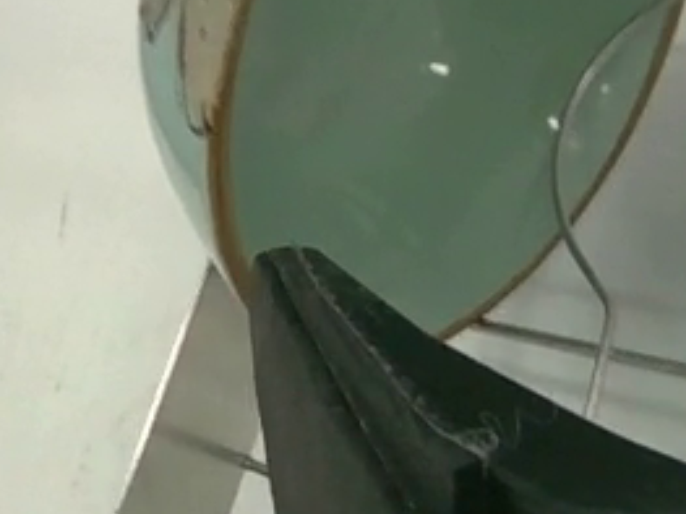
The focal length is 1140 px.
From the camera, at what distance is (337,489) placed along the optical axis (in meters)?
0.108

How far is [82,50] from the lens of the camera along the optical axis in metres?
0.433

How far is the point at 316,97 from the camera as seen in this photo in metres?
0.205

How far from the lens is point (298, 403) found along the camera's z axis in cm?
12.6

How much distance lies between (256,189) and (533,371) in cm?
11.3

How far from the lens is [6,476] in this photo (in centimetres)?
36.9

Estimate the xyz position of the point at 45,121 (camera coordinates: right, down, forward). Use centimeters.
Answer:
(-11.6, -5.3, 43.1)

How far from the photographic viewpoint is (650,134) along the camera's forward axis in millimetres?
277

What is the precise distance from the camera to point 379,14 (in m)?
0.213

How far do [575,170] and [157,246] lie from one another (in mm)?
167

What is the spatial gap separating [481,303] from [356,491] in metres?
0.125

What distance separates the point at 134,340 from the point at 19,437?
56 millimetres

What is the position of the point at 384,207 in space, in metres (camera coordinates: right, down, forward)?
(0.007, -0.009, 0.215)

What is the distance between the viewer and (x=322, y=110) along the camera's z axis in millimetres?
206

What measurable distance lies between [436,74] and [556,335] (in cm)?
7.7

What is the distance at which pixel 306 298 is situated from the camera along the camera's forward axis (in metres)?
0.124

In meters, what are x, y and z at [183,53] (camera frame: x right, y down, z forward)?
(-0.022, -0.028, 0.156)

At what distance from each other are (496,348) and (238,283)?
0.127 meters
